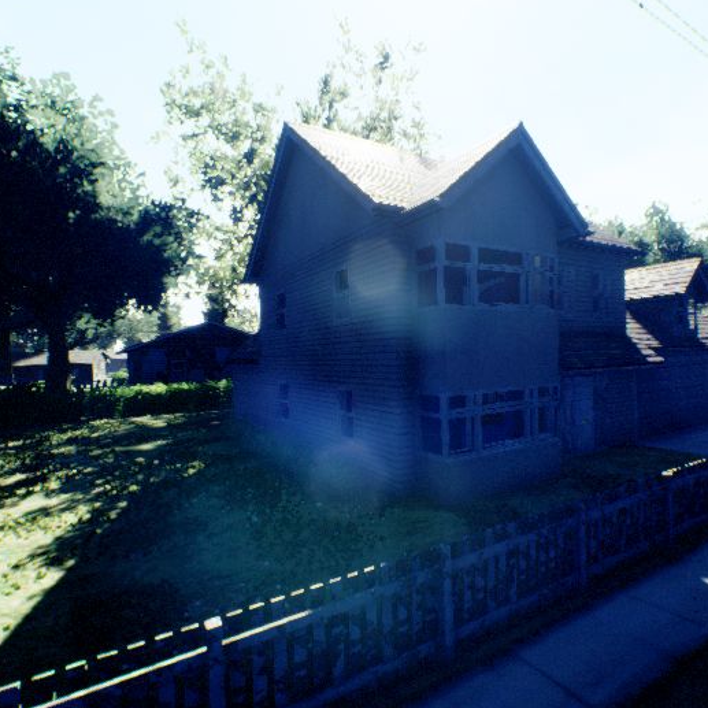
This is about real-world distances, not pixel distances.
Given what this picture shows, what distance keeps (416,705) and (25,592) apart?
625 cm

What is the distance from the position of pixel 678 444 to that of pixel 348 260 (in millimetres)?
13189

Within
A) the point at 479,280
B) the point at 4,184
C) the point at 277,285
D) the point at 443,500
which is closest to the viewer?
the point at 443,500

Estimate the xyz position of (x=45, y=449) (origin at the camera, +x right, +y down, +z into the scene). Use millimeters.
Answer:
(-12627, 3930, 18215)

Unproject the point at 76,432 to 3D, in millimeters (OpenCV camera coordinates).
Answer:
(-13964, 3922, 22307)

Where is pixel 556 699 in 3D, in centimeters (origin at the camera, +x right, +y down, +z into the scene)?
(196, 334, 416)

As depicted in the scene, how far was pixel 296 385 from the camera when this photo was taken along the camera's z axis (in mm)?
16037

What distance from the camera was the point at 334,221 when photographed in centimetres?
1312

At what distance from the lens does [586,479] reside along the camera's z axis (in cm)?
1140

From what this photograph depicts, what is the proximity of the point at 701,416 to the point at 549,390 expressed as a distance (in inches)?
413

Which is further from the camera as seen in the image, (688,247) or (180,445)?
(688,247)

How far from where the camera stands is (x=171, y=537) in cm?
869

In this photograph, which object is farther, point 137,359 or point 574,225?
point 137,359

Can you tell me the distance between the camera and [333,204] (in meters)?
13.2

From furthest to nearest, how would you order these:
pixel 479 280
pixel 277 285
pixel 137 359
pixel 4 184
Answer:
pixel 137 359
pixel 4 184
pixel 479 280
pixel 277 285

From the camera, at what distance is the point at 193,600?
637cm

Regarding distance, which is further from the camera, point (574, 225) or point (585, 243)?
point (585, 243)

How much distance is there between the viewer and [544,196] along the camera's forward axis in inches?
454

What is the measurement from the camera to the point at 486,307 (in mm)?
10626

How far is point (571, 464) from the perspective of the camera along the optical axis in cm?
1296

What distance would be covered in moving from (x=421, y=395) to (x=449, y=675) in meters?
6.89

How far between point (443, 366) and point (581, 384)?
7.01 metres

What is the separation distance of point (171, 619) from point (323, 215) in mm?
11226
